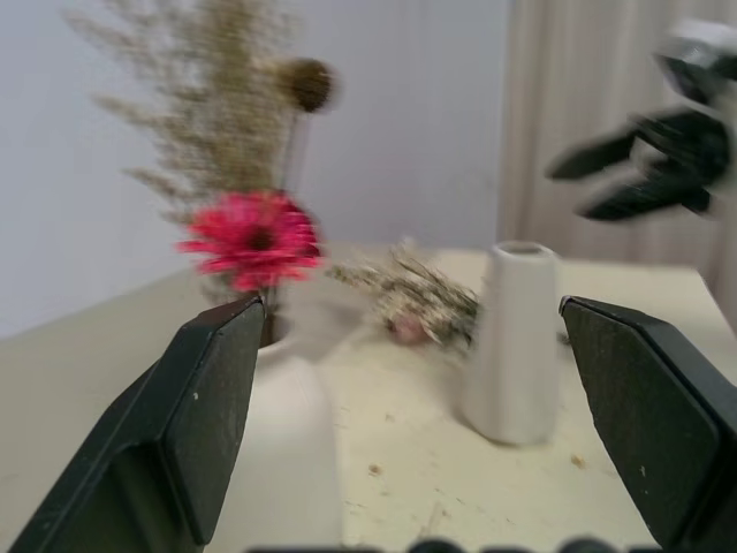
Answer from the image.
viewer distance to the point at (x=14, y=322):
55.1 centimetres
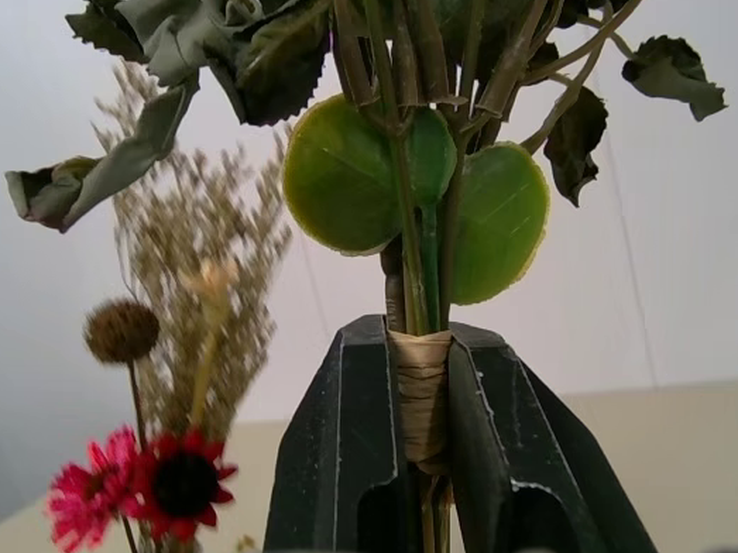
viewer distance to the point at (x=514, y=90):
9.4 centimetres
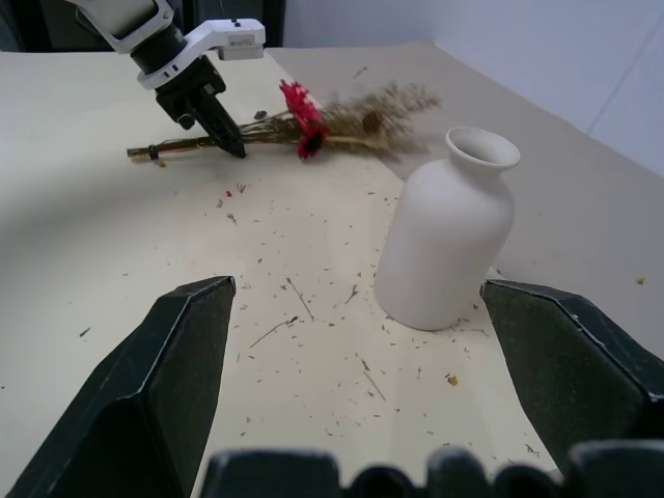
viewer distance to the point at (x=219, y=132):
42.0 centimetres
